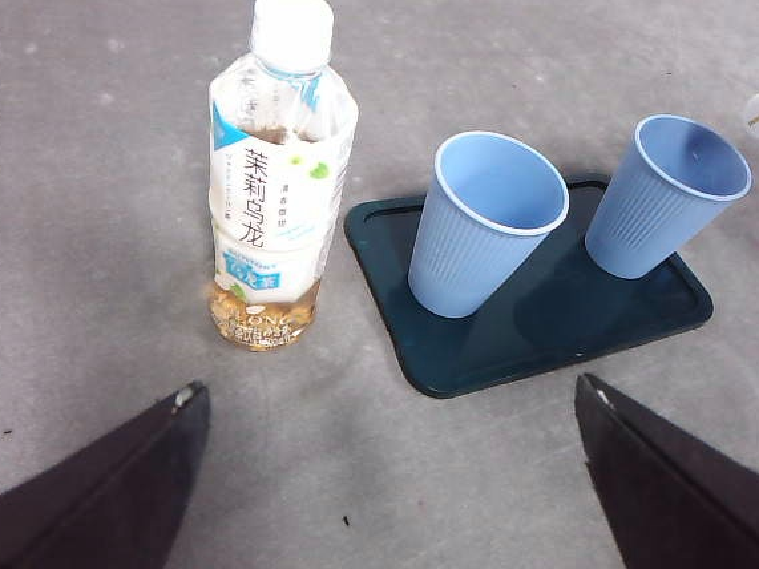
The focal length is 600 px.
fingertips to the bottle at (x=282, y=109) along approach axis	139 millimeters
side offset the blue cup at (x=497, y=197)	67 millimeters right
left or right the bottle at (x=282, y=109)	Left
